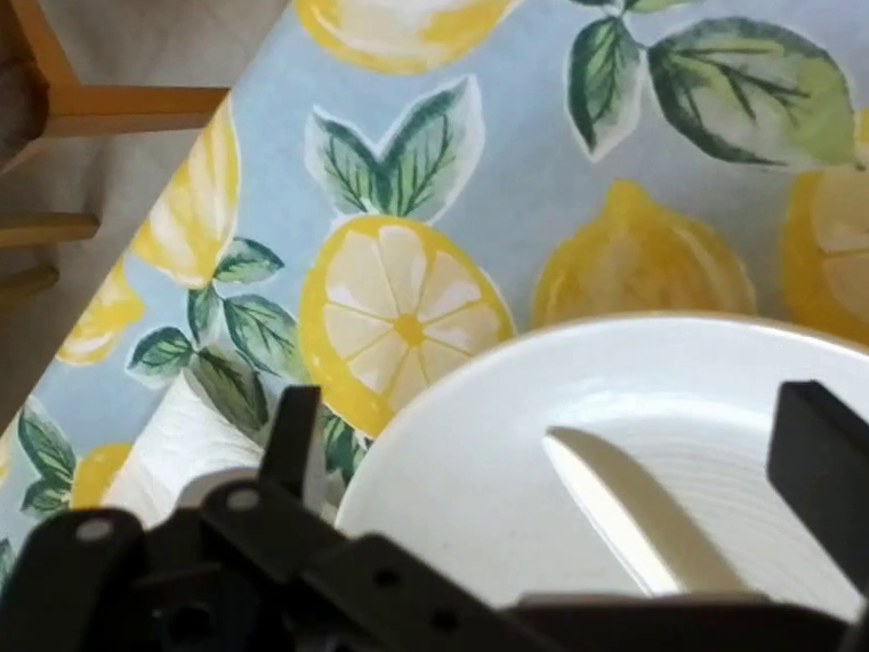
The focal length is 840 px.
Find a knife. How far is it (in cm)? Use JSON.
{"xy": [667, 554], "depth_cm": 22.1}
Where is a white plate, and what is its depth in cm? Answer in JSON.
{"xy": [661, 383], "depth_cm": 21.2}
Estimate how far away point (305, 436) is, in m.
0.135
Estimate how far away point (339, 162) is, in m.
0.265
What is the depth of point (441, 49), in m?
0.241
